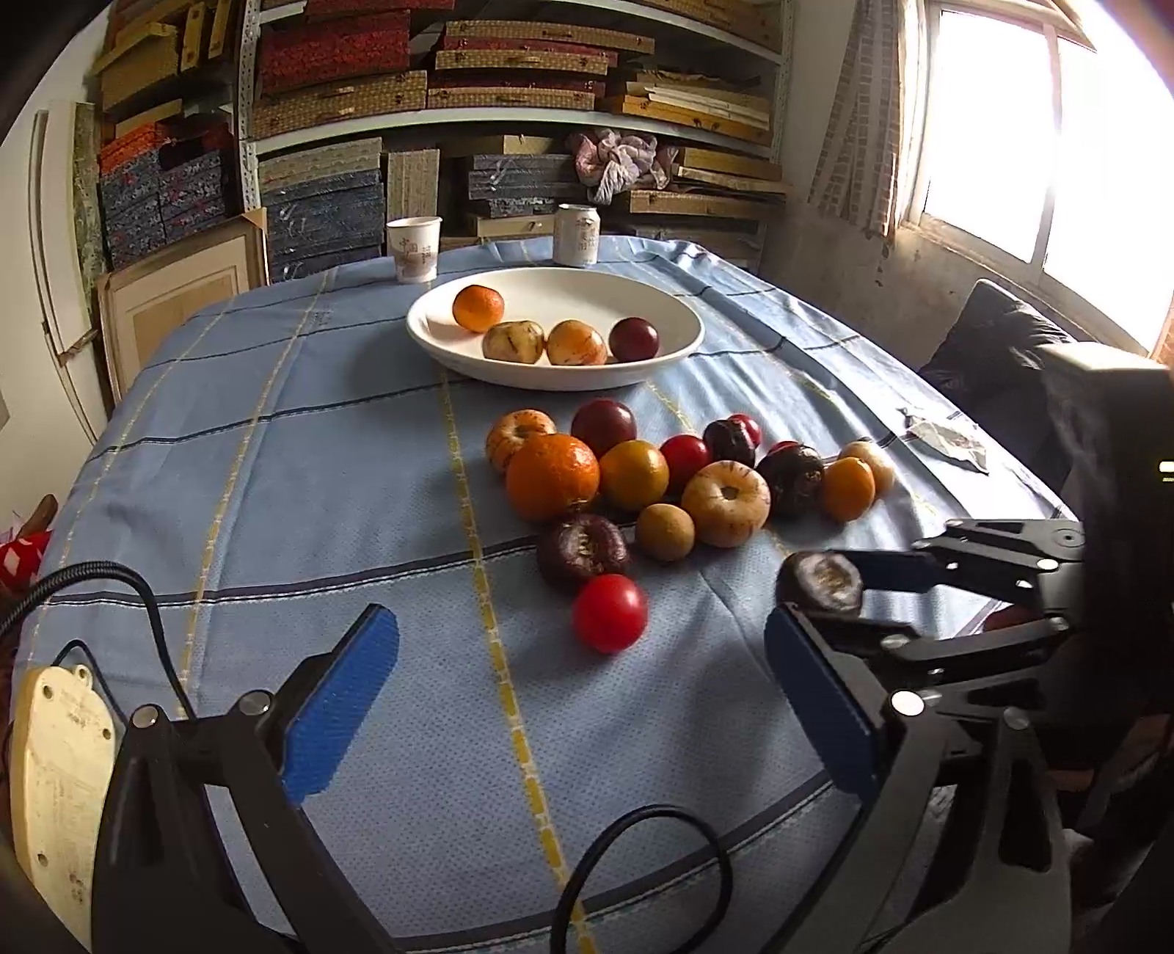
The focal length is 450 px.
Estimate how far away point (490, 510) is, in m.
0.23
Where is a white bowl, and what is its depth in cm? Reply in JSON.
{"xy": [548, 296], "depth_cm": 45.3}
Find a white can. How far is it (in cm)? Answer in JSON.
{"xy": [577, 223], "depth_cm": 54.6}
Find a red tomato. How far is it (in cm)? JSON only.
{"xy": [609, 610], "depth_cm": 16.4}
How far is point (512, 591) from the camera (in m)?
0.20
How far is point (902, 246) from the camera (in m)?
1.10
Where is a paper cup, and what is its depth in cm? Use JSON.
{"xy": [413, 240], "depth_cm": 47.9}
